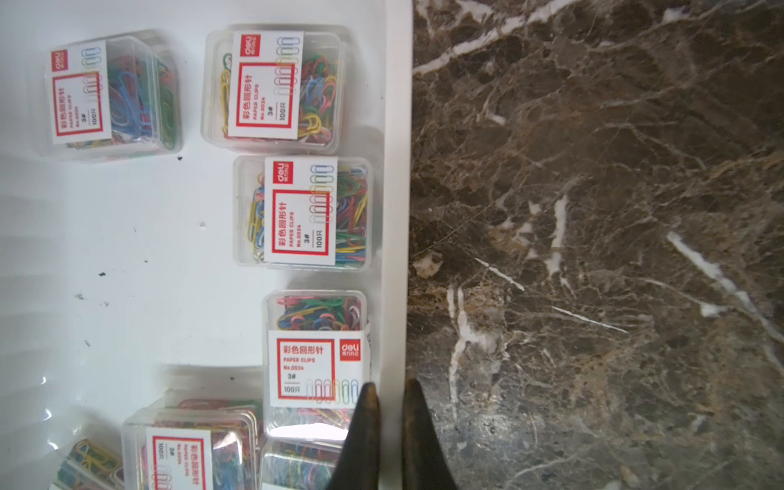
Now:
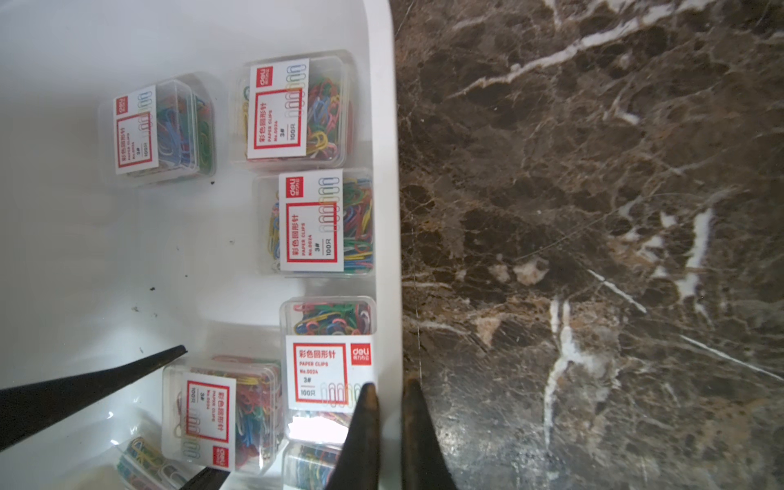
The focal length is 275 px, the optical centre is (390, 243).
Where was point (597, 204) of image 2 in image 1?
[478, 199]
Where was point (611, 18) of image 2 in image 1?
[475, 28]
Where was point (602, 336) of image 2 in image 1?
[492, 316]
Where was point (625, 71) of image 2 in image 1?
[491, 76]
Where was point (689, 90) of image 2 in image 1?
[542, 92]
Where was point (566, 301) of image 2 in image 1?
[460, 289]
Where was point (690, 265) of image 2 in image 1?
[554, 245]
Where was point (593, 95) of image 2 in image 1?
[466, 99]
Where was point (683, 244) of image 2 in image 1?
[547, 228]
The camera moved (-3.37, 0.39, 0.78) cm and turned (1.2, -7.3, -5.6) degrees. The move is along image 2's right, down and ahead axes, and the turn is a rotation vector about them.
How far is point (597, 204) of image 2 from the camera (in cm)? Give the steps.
Match in image 1: (478, 199)
Lens distortion: small
Without the rotation = (478, 199) rotated by (-1.2, 7.3, 5.6) degrees = (522, 214)
Parallax in x = 522 − 597 = -75 px
Pixels from centre = 522 − 390 = 132 px
Depth = (focal length × move right − pixels from centre × move ahead) / parallax = (275 × (-3.37) − 132 × 0.78) / (-75) = (-926.75 − 102.96) / (-75) = -1029.71 / (-75) = 13.7 cm
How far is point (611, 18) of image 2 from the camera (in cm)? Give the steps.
Match in image 1: (475, 28)
Lens distortion: small, but non-square pixels can throw off triangulation
Depth by eye ≈ 13.4 cm
